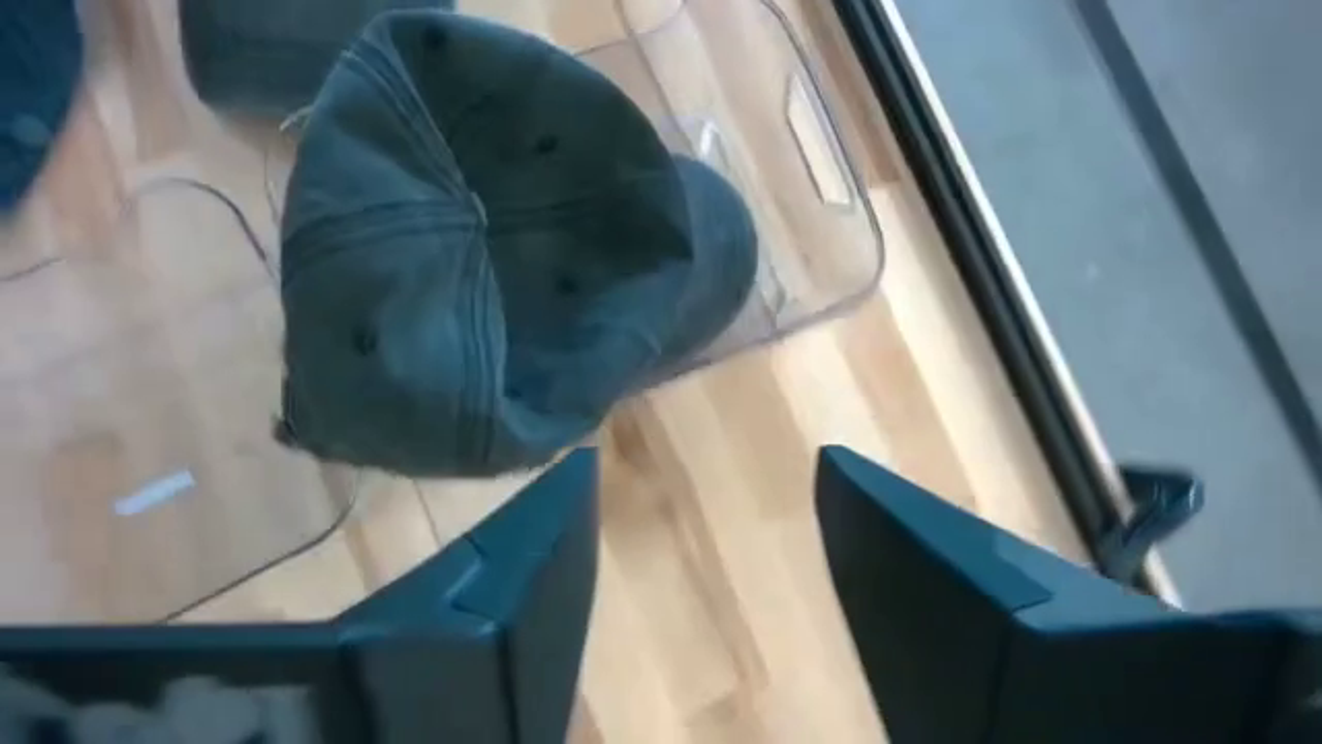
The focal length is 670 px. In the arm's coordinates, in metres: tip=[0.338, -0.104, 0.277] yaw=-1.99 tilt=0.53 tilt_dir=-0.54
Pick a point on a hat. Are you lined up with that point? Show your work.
Hat: pixel (521, 251)
Going straight down, the gripper lands at: (642, 485)
Offset right in the picture ~ -0.054 m
Offset up in the picture ~ 0.087 m
Picture right, in the arm's axes = (cos(yaw), sin(yaw)) = (cos(-1.99), sin(-1.99)) = (-0.407, -0.913)
Picture up, in the arm's axes = (-sin(yaw), cos(yaw)) = (0.913, -0.407)
Move = offset right * picture right + offset up * picture up = -0.054 * (-0.407, -0.913) + 0.087 * (0.913, -0.407) = (0.101, 0.014) m
New position = tip + move = (0.338, -0.104) + (0.101, 0.014) = (0.439, -0.090) m
Distance to move = sqrt(0.101**2 + 0.014**2) = 0.102 m
Lined up (within 0.02 m)? 0.102 >= 0.02, so no
